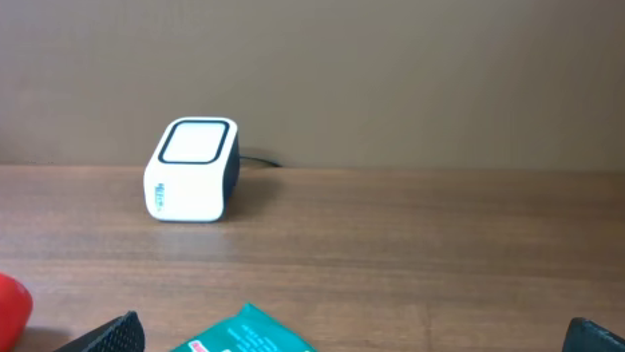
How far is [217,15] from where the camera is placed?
571 millimetres

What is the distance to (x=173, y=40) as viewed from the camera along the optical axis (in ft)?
1.94

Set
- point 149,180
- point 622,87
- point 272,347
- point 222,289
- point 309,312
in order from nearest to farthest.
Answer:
point 272,347 < point 309,312 < point 222,289 < point 149,180 < point 622,87

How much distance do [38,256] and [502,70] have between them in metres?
0.58

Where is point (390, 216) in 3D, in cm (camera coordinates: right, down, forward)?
(9.3, 4.8, 50.9)

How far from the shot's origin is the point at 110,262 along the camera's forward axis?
0.45 m

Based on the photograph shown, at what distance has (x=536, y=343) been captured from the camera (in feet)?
1.05

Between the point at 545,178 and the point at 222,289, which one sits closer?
the point at 222,289

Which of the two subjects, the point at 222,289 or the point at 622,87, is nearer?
the point at 222,289

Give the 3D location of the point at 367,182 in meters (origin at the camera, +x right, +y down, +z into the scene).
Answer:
(0.077, 0.009, 0.591)

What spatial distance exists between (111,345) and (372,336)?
0.928ft

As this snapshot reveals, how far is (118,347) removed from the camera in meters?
0.09

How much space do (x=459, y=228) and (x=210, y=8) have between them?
1.350ft

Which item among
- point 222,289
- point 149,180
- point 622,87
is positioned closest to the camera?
point 222,289

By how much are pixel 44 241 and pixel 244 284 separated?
239mm

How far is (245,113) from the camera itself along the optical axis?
2.041 ft

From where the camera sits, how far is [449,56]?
0.56 metres

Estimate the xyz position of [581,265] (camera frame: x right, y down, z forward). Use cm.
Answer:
(26.7, 8.9, 40.4)

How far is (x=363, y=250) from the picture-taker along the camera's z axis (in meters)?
0.45

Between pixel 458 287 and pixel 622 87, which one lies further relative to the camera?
pixel 622 87

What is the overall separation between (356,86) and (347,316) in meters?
0.33

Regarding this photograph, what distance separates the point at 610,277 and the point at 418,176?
27.6 cm

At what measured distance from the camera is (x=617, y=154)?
0.59 meters
